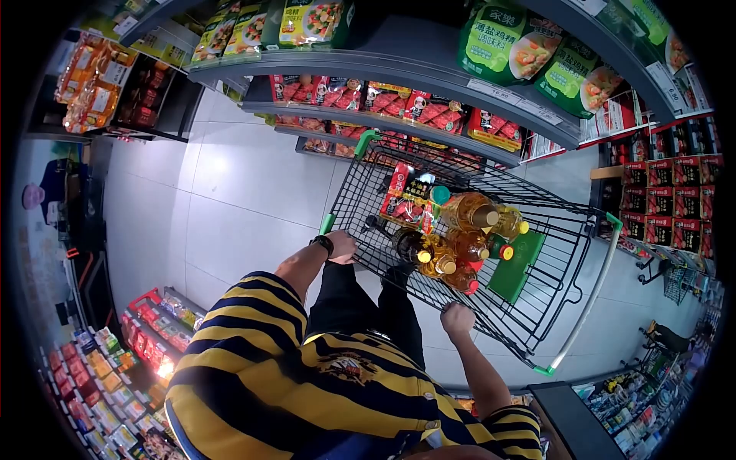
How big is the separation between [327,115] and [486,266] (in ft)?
2.600

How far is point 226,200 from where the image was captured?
1449 mm

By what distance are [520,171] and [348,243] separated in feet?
3.985

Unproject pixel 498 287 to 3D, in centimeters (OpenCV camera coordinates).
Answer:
(46.2, 21.5, 74.5)

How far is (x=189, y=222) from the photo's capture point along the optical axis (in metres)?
1.454

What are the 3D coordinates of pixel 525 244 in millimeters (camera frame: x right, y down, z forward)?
(539, 59, 696)

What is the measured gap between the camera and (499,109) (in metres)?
0.374

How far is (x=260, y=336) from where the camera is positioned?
0.178 metres

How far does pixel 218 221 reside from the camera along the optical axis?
4.769 ft

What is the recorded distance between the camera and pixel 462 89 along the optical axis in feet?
1.181

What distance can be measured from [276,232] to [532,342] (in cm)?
145.3

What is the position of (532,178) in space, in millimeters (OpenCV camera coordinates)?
(1053, -317, 1247)

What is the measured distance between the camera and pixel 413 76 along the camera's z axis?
0.371m

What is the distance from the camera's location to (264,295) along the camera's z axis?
0.774ft

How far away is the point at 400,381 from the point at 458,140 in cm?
65.2

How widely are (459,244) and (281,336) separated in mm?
727

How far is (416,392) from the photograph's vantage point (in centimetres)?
20.4
